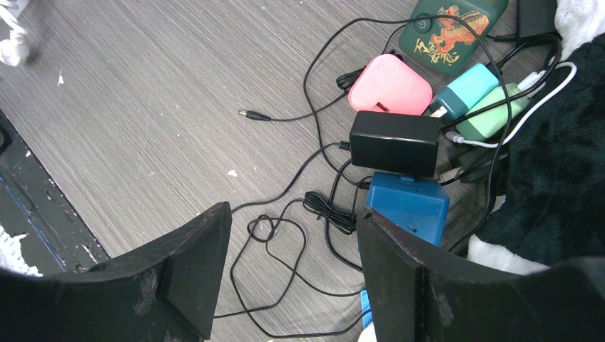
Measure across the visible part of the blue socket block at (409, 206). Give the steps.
True span ≈ 5.8 cm
Edges: (368, 196), (446, 216)
Span in the image = √((446 - 368)² + (216 - 196)²) = 81 px
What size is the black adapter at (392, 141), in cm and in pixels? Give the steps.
True span ≈ 6.8 cm
Edges: (350, 136), (437, 148)
Span in the image = √((437 - 350)² + (148 - 136)²) = 88 px
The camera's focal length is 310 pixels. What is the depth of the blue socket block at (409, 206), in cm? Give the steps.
Depth = focal length × true span / span in the image = 310 × 5.8 / 81 = 22.2 cm
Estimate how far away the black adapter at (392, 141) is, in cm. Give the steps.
Depth = focal length × true span / span in the image = 310 × 6.8 / 88 = 24.0 cm
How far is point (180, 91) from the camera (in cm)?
35.9
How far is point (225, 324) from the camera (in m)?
0.339
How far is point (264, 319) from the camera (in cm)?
32.8
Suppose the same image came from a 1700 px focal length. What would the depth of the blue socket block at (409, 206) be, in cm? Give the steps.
Depth = focal length × true span / span in the image = 1700 × 5.8 / 81 = 121.7 cm
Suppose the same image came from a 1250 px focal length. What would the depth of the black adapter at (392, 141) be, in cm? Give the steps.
Depth = focal length × true span / span in the image = 1250 × 6.8 / 88 = 96.6 cm
